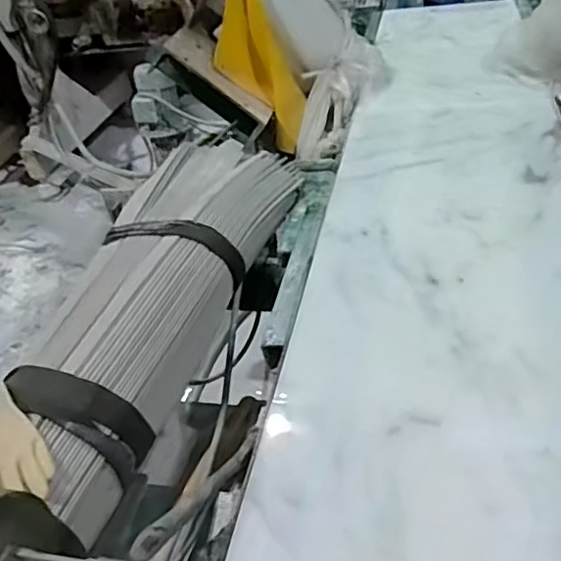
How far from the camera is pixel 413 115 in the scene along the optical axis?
1.327m

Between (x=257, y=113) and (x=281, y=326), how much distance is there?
745 millimetres

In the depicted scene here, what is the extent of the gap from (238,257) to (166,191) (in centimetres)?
22.8

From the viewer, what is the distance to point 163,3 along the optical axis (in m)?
2.533

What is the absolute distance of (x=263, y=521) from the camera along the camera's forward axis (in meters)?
0.607

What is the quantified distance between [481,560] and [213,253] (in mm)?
719

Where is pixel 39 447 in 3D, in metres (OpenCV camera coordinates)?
(-0.337, 0.234, 0.823)

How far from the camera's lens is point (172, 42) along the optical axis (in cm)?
138.1

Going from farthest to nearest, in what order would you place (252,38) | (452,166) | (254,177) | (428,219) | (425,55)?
(425,55)
(252,38)
(254,177)
(452,166)
(428,219)

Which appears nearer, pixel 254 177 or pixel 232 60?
pixel 254 177

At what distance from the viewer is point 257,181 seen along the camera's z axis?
124.6 cm

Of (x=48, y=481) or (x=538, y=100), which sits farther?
(x=538, y=100)

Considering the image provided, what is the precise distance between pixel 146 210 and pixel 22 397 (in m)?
0.468

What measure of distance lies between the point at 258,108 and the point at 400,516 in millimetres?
1083

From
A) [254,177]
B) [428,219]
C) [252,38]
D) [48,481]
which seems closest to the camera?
[48,481]

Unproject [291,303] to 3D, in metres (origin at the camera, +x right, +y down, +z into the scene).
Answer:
(0.017, 0.035, 0.893)

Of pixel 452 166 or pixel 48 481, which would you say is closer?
pixel 48 481

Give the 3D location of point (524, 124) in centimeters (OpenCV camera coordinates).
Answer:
(52.4, -33.5, 121.8)

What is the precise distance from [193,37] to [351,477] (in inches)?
46.29

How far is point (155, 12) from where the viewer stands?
2563 mm

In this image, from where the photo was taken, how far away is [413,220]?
0.998 m

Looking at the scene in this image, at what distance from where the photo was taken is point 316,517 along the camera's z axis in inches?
23.73

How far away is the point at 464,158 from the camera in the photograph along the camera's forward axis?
3.761ft
